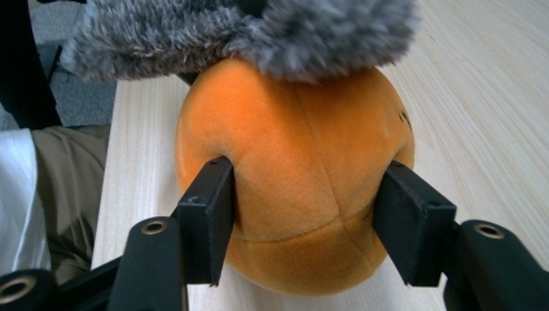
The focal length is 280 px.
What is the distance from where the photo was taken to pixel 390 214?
82 millimetres

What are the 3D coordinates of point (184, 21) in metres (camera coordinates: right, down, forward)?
(-0.031, -0.047, 0.098)

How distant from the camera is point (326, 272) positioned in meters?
0.09

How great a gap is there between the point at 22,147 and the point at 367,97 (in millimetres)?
328

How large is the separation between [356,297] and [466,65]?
28.8 cm

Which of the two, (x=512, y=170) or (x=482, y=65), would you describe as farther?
(x=482, y=65)

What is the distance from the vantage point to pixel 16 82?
371mm

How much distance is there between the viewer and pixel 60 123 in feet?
1.50

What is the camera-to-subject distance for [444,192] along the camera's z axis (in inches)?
8.45

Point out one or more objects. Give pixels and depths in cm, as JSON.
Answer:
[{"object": "round orange plush ball", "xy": [298, 180], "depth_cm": 7.9}, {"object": "desk", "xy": [492, 83], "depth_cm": 29.8}, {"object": "grey cloth", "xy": [240, 33], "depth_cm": 9.5}]

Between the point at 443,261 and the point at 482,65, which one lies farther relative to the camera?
the point at 482,65

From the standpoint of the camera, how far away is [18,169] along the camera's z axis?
10.05 inches

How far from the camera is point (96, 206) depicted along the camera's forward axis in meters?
0.28

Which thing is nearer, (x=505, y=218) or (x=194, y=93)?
(x=194, y=93)

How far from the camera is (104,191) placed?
0.19m

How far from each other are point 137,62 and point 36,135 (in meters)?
0.26

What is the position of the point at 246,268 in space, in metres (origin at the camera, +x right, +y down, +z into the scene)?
(-0.009, 0.038, 0.094)
